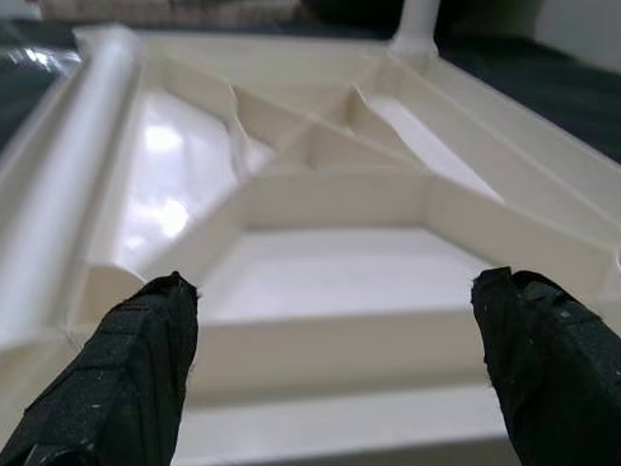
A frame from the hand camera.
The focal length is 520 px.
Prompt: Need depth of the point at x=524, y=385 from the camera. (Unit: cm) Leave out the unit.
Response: 8.4

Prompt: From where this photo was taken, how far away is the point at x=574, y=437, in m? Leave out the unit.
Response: 0.072

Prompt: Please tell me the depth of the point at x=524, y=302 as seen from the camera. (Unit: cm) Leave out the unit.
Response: 8.5

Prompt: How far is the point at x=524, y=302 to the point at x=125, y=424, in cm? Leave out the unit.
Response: 6.4

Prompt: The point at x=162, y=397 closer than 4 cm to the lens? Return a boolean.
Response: false

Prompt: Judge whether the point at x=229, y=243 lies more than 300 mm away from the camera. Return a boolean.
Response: false

